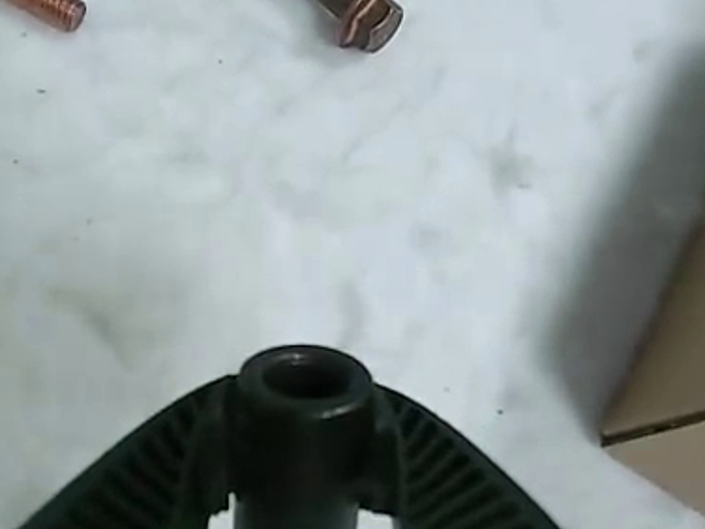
distance from pixel (544, 286) to pixel (537, 122)? [inches] Digits only.

1.8

Which is the more distant of pixel (655, 430) and pixel (537, 122)?

pixel (537, 122)

Judging from the image, how far is pixel (246, 327) from pixel (655, 430)? [inches] Digits only.

3.6

Estimate the camera's range to pixel (246, 327). [inches] Digits only.

7.6

How far is pixel (642, 464) from pixel (282, 419)? [inches] Digits only.

4.4

Camera-to-pixel (282, 419) range? [inches] Digits only.

4.5

camera to pixel (544, 286) distance pls
[inches] Digits only.

8.3

I need to know: is pixel (171, 119) over 16 inches from the camera? Answer yes or no.

no

